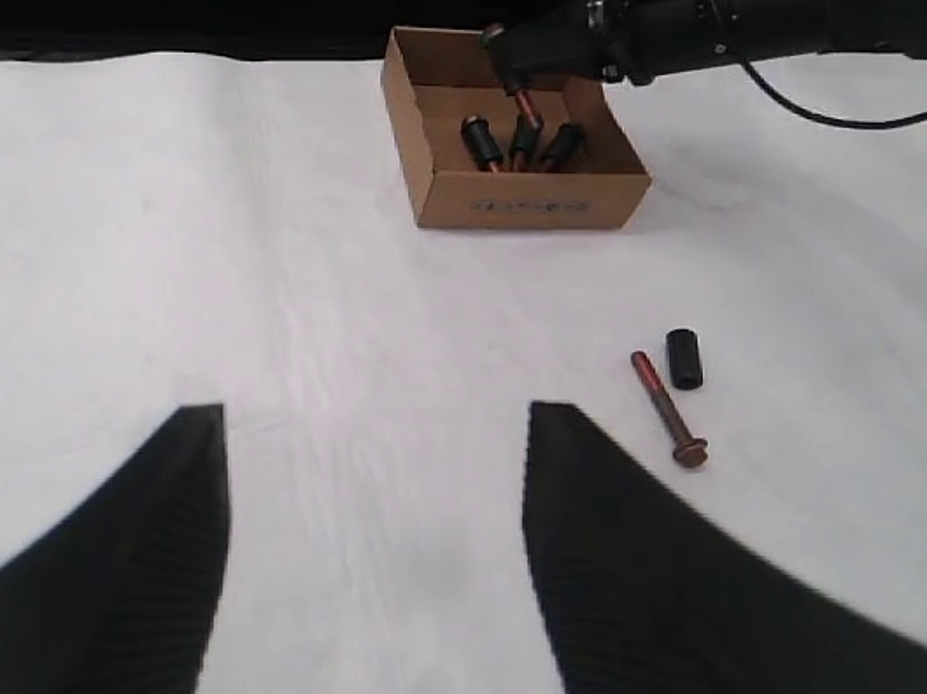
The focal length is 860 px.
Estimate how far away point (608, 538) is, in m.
0.086
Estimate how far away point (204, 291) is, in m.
0.518
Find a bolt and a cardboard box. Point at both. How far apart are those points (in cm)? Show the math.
Bolt: at (691, 449), depth ≈ 48.9 cm
Cardboard box: at (438, 79), depth ≈ 67.1 cm
Gap in the image plane ≈ 27.2 cm
Depth gap = 67.1 − 48.9 = 18.2 cm
Straight-line distance = √(gap in the image plane² + depth gap²) = √(27.2² + 18.2²) = 32.7 cm
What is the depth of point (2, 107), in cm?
58.4
